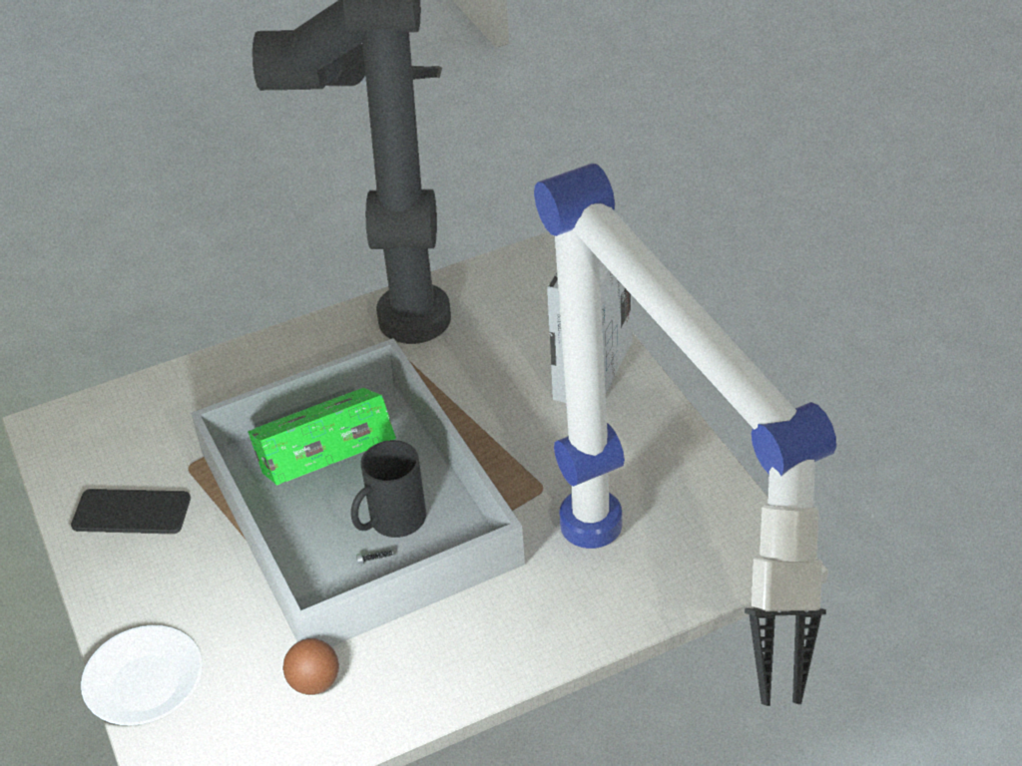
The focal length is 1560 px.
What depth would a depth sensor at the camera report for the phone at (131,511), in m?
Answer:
2.08 metres
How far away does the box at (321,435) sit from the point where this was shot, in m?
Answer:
2.05 metres
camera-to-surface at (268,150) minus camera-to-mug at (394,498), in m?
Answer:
1.87 metres
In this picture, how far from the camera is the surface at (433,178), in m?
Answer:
3.72 metres
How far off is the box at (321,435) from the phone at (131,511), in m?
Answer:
0.28 metres
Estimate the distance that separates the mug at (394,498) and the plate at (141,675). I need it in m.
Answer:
0.38 metres
